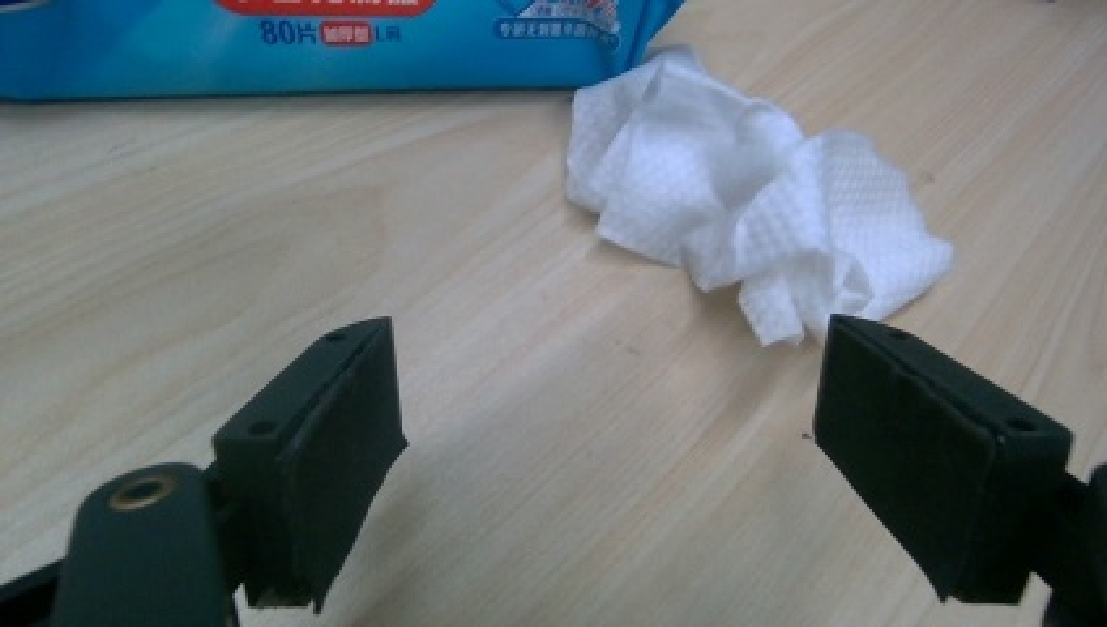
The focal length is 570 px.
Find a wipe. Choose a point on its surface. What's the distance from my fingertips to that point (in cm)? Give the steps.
Where the fingertips would meet: pixel (602, 351), depth ≈ 11.4 cm
Wipe: pixel (758, 205), depth ≈ 13.7 cm
Forward = object depth - fingertip depth = 13.7 - 11.4 = 2.3 cm
Right of the fingertips ≈ 4.0 cm
Down from the fingertips ≈ -3.4 cm
Distance = sqrt(forward^2 + right^2 + down^2) = sqrt(2.3^2 + 4.0^2 + (-3.4)^2) = 5.7 cm
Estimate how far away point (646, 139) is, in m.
0.161
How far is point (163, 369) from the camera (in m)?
0.126
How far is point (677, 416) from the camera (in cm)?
14.7
